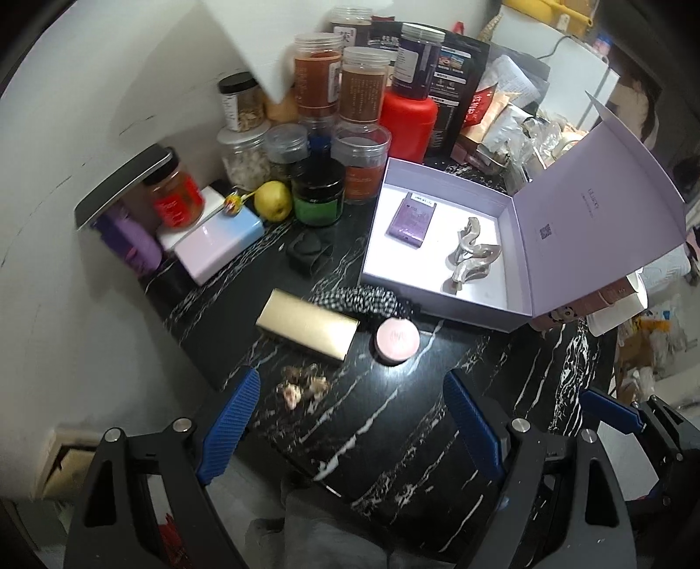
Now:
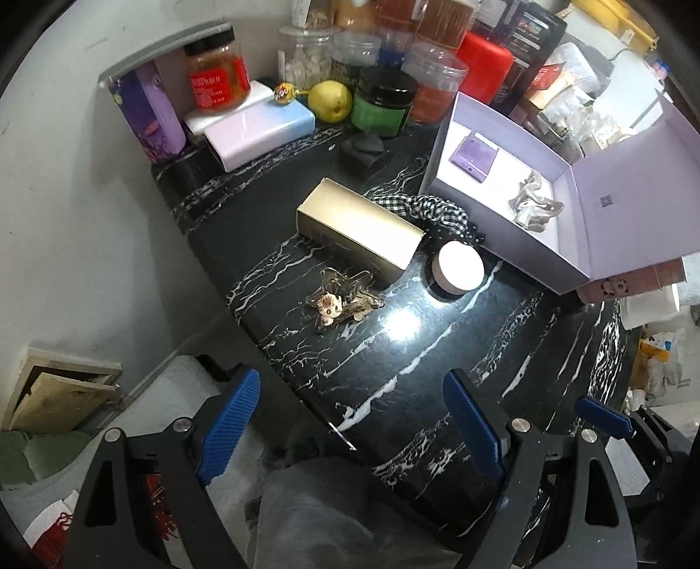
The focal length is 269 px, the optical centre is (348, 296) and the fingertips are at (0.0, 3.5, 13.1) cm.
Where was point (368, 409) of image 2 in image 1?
[336, 462]
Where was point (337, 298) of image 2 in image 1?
[296, 388]
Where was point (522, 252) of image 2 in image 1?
[457, 311]
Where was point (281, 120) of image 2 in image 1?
[234, 232]
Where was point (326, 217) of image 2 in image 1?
[278, 326]
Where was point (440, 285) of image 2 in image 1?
[382, 358]
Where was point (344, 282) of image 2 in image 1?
[303, 371]
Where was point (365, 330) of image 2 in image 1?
[325, 404]
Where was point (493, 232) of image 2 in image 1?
[425, 302]
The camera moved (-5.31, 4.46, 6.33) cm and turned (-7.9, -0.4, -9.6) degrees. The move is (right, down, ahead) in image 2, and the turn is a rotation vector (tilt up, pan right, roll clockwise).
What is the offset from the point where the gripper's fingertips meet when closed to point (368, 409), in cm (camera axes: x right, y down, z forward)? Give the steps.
Same point in image 1: (336, 462)
Lens distortion: too large to triangulate
Estimated depth ≈ 20.6 cm
Right of the camera ≈ 1.6 cm
Down from the camera ≈ 9.3 cm
Offset = (right, down, depth) − fingertips = (1.6, 9.3, 20.6) − (0.0, 3.5, 13.1) = (1.6, 5.8, 7.5) cm
Between the fingers? no
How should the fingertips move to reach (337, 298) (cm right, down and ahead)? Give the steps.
Same point in image 1: (296, 388)
Lens distortion: too large to triangulate
Estimated depth ≈ 19.8 cm
Right of the camera = (x − centre x) × depth / focal length = (337 − 348) × 19.8 / 269 = -0.8 cm
Down from the camera = (y − centre y) × depth / focal length = (298 − 296) × 19.8 / 269 = 0.1 cm
Offset = (right, down, depth) − fingertips = (-0.8, 0.1, 19.8) − (0.0, 3.5, 13.1) = (-0.8, -3.4, 6.7) cm
Between the fingers? no
